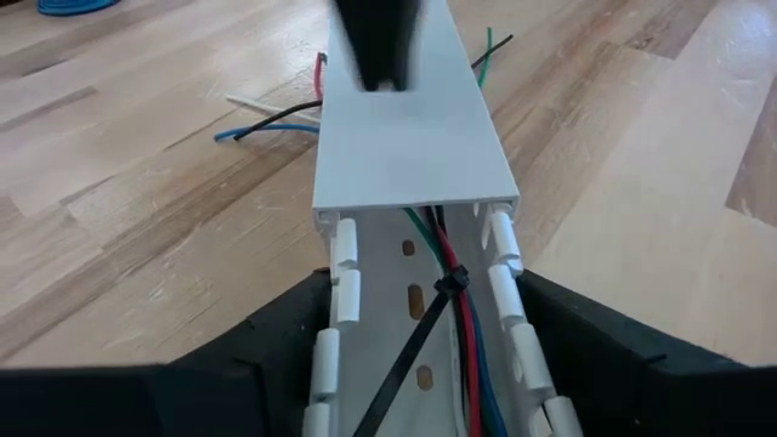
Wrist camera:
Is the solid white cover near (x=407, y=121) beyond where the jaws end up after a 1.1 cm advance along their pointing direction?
Yes
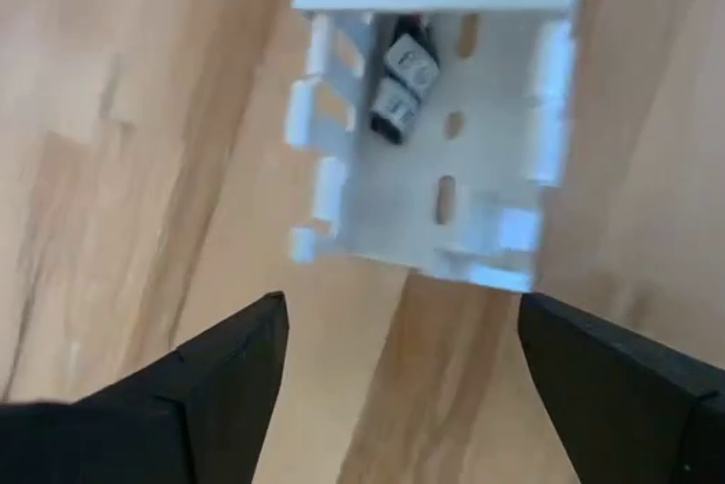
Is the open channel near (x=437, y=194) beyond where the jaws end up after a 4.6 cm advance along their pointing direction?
No
